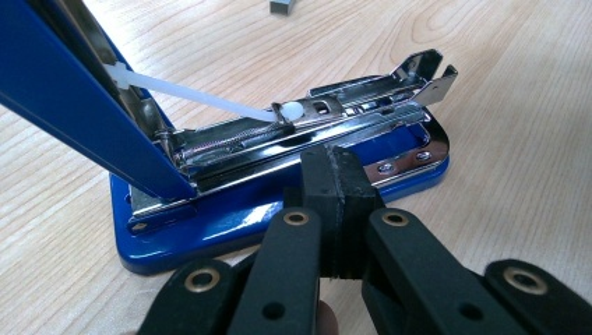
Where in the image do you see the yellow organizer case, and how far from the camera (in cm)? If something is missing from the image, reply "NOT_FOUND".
NOT_FOUND
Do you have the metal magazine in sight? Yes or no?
yes
